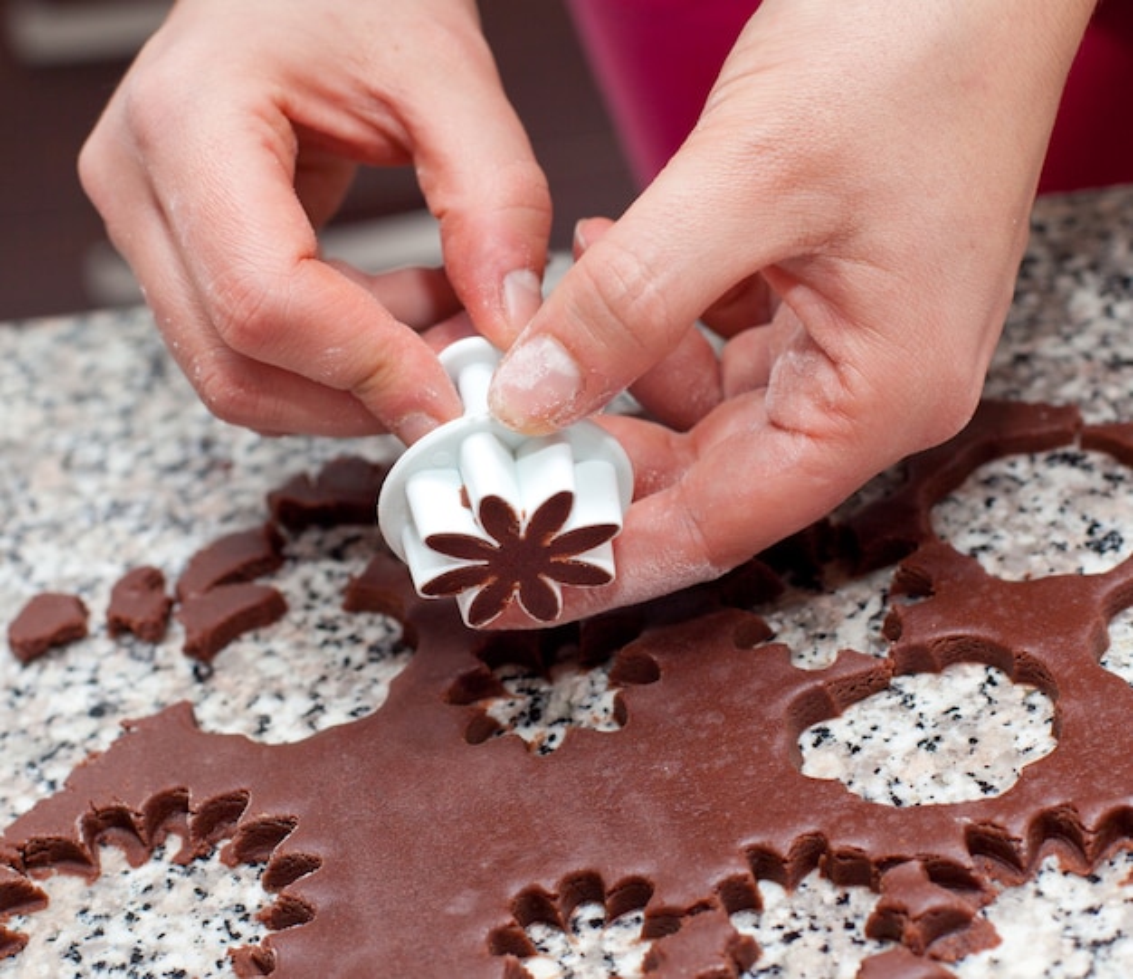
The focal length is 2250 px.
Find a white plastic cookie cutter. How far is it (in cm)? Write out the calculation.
Pixel: (505, 503)
Edge pixels: (408, 449), (614, 572)
Apparent size = sqrt((614 - 408)^2 + (572 - 449)^2) = 240 px
True size: about 4.1 cm
Depth = focal length * true size / apparent size = 2250 * 4.1 / 240 = 38.4 cm
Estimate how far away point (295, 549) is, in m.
0.469
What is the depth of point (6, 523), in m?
0.492
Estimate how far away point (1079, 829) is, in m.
0.363
